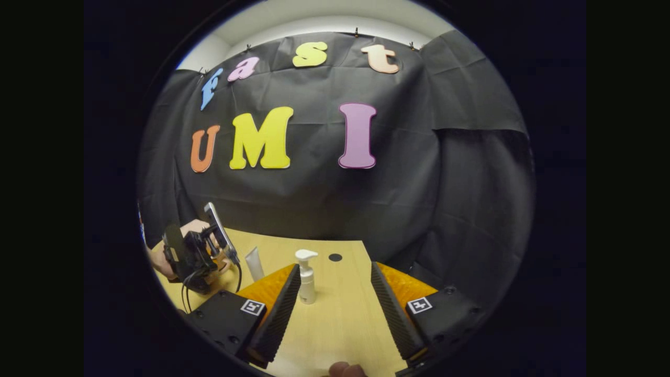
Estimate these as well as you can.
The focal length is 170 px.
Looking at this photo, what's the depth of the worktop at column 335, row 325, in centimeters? Around 33.5 cm
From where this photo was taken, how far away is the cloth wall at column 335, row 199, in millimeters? Around 760 mm
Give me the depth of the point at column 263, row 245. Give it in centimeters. Around 72.5 cm
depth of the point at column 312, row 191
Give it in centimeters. Around 74.7 cm
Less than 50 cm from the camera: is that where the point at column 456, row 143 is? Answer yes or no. No
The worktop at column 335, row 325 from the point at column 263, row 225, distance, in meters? Around 0.635 m
